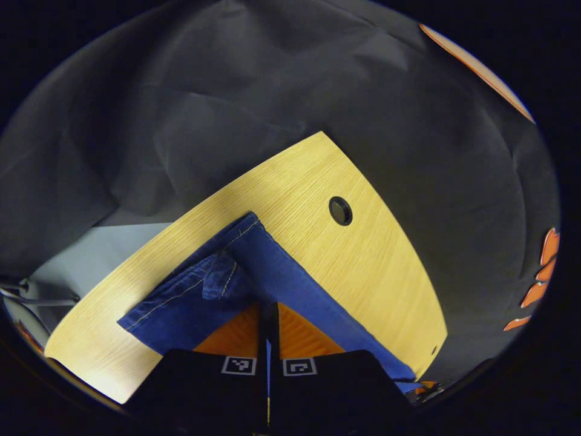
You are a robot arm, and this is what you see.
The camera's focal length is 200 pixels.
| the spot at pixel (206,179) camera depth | 22.3 inches. |
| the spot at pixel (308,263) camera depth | 9.3 inches. |
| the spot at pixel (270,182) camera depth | 10.2 inches. |
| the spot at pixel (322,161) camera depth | 13.1 inches. |
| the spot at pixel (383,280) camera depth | 11.9 inches. |
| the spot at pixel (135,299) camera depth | 5.0 inches. |
